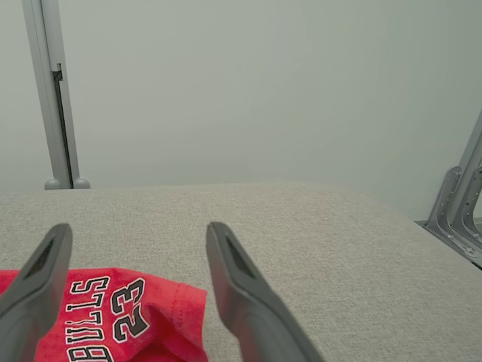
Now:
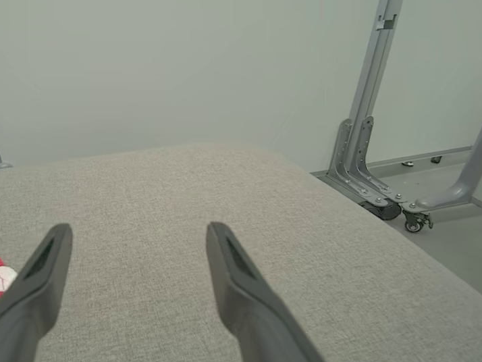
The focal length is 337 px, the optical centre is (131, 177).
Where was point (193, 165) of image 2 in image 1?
[294, 211]
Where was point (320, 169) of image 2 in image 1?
[419, 219]
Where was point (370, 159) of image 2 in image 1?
[479, 213]
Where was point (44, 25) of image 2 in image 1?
[137, 47]
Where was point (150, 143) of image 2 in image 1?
[230, 172]
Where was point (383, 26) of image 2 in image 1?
out of view
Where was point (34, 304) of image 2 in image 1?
on the gripper
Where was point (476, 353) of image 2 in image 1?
out of view
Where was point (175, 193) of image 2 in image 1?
[278, 244]
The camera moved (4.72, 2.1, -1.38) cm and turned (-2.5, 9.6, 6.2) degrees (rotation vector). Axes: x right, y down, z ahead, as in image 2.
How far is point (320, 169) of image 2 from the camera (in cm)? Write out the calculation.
In image 1: (419, 219)
Lens distortion: too large to triangulate
Depth by eye ≈ 103.1 cm
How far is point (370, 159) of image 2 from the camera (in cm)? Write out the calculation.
In image 1: (479, 213)
Lens distortion: too large to triangulate
Depth by eye ≈ 105.6 cm
